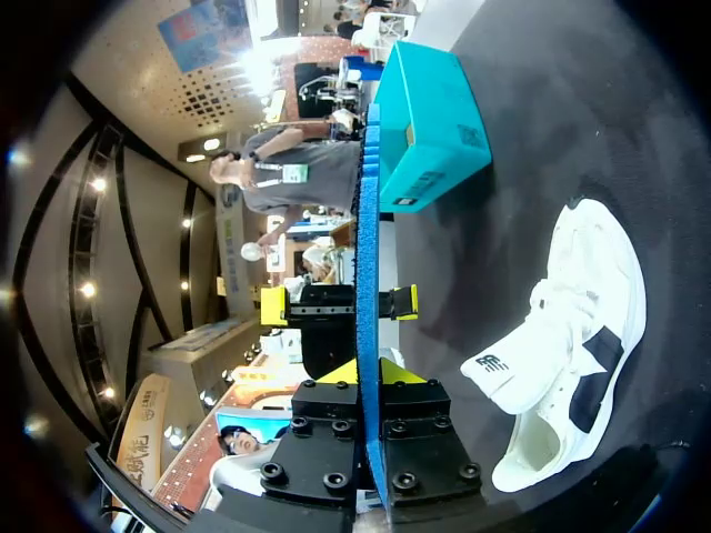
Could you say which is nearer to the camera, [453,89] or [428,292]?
[453,89]

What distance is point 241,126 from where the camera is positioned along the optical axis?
186.21 inches

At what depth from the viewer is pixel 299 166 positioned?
0.992 metres

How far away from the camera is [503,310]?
1.063 feet

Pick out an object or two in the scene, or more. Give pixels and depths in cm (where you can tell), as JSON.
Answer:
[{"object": "insole", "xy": [369, 255], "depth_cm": 7.9}, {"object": "shoe", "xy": [569, 348]}]

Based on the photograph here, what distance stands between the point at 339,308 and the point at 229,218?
24.195 feet

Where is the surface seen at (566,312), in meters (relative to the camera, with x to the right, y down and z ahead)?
(0.143, 0.029, 0.126)

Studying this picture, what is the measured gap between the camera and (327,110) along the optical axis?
193.08 inches

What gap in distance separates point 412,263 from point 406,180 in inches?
13.43

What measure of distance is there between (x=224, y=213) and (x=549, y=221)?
7.593m

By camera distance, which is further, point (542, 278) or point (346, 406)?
point (542, 278)

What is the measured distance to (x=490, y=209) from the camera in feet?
1.128

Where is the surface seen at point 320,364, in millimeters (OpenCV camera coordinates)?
(-51, 93, 220)

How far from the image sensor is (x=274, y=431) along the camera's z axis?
3.676ft

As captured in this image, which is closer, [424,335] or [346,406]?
[346,406]

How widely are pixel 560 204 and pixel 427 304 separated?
1.513ft

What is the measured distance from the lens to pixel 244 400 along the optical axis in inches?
140.98

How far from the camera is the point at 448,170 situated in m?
0.369
